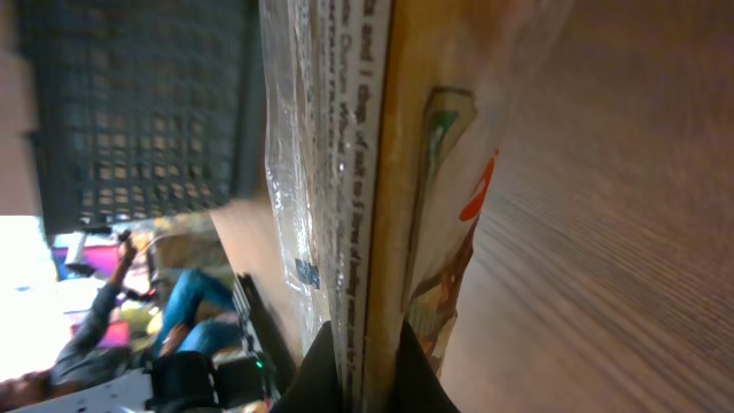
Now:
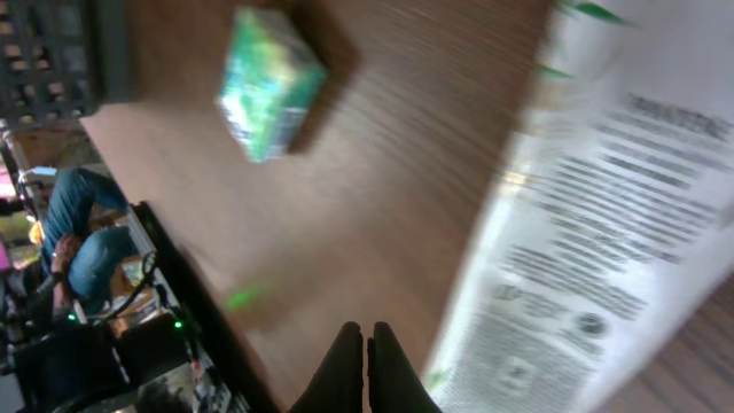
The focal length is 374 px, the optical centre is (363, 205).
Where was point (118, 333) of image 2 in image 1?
[216, 365]
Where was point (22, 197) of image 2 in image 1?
[152, 292]
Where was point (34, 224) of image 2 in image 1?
[154, 316]
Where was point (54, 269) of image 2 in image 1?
[163, 353]
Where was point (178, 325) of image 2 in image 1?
[259, 365]
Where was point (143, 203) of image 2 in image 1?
[247, 275]
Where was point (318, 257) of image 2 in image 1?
hidden
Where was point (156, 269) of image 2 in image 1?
[249, 323]
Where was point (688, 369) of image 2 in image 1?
[559, 304]
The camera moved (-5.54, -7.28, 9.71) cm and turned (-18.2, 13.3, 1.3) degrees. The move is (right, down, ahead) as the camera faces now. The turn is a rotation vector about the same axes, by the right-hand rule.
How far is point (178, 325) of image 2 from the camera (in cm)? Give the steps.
Match in image 1: (259, 365)
Lens distortion: small
With the camera's turn undone = (259, 365) rotated by (18.2, -13.3, -1.3) degrees = (173, 249)
Disparity in y = 249 - 325 = -76 px
Pixels from centre = 249 - 205 = 44 px
Depth = (focal length * move down - pixels from centre * move ahead) / disparity = (374 * (-7.28) - 44 * 9.71) / (-76) = (-2722.72 - 427.24) / (-76) = -3149.96 / (-76) = 41.4 cm
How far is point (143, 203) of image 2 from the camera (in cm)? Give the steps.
Match in image 1: (247, 275)
Lens distortion: small
With the camera's turn undone = (247, 275) rotated by (18.2, -13.3, -1.3) degrees = (144, 160)
Disparity in y = 160 - 203 = -43 px
Pixels from centre = 160 - 205 = -45 px
Depth = (focal length * move down - pixels from centre * move ahead) / disparity = (374 * (-7.28) - (-45) * 9.71) / (-43) = (-2722.72 - (-436.95)) / (-43) = -2285.77 / (-43) = 53.2 cm
